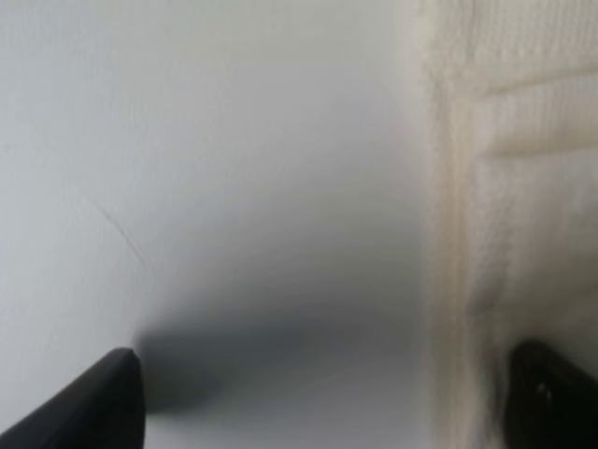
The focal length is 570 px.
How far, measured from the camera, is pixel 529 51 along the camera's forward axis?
0.319 feet

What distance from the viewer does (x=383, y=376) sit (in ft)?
0.378

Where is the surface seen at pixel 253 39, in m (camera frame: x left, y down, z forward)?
(0.008, -0.031, 0.098)

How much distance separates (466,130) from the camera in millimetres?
101

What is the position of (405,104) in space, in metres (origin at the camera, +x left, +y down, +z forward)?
(-0.019, -0.021, 0.101)

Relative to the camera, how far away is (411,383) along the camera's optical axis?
115 mm

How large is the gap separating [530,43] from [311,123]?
3.9 cm

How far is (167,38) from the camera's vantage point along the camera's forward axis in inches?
3.86

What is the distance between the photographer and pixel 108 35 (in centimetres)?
9.8

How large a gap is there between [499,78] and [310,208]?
40 millimetres

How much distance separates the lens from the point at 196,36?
0.322ft

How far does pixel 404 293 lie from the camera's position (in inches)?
4.34

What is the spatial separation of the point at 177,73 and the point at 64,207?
0.107 ft

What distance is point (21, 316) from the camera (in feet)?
0.368

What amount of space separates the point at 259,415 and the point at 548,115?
8.0cm

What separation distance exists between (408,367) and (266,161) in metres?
0.050

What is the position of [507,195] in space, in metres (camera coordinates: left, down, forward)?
(-0.037, -0.005, 0.100)

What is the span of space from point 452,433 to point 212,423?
1.92 inches
